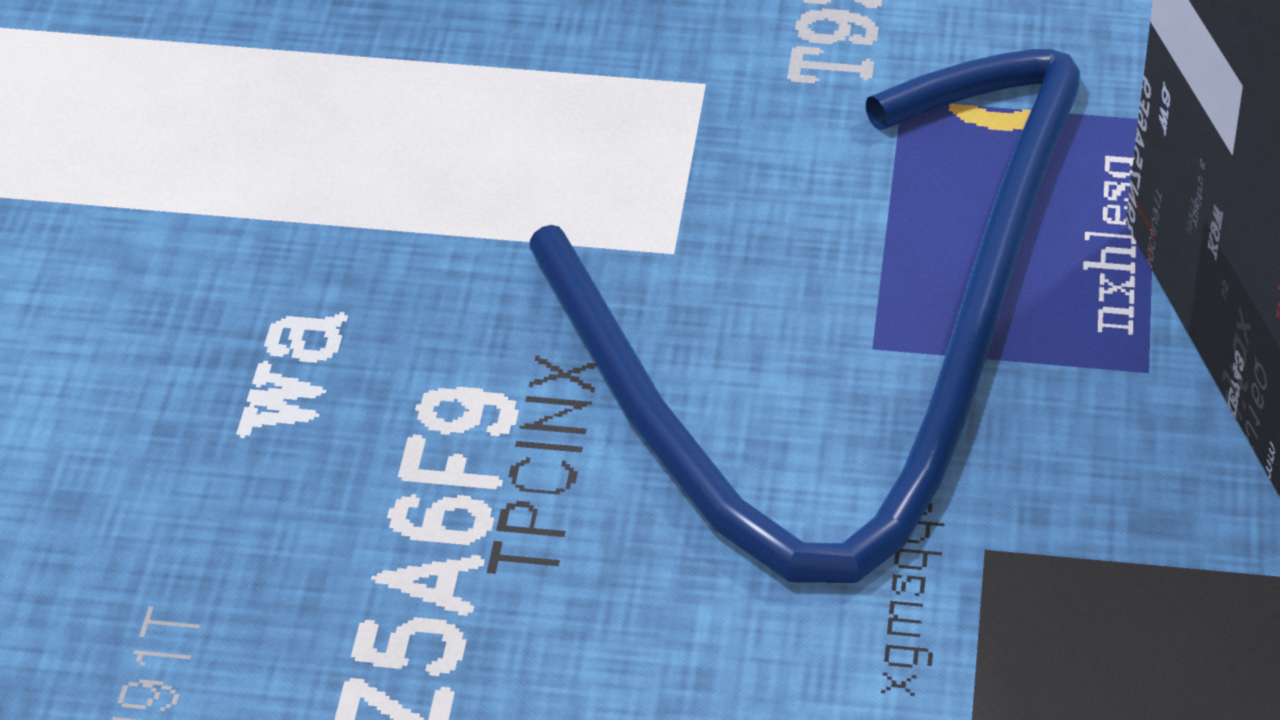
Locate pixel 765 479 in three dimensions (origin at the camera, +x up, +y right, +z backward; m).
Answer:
(-0.018, 0.019, -0.542)

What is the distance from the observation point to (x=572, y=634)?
1.695ft

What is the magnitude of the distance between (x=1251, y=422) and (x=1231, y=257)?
26 millimetres

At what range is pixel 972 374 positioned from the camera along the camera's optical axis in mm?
552

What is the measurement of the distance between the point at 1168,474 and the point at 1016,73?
0.098 m

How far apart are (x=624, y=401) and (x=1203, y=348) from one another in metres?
0.093

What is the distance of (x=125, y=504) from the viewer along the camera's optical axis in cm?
53.7

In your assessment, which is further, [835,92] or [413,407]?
[835,92]

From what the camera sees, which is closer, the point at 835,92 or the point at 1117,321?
the point at 1117,321

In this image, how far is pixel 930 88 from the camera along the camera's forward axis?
1.992 feet

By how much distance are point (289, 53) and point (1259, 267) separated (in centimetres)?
18.5

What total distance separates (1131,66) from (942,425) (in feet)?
0.355

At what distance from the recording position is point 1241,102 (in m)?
0.527

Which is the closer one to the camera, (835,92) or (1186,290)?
(1186,290)

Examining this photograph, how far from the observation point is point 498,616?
0.519 m

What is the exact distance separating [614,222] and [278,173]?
5.8 centimetres

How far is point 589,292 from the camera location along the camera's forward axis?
565 millimetres

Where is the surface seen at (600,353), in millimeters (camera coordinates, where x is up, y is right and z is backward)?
(1, -6, -556)

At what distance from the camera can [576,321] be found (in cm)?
56.3

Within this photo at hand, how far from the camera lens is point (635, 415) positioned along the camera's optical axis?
546 mm

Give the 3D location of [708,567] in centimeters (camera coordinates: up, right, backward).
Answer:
(-3.1, 1.0, -52.7)
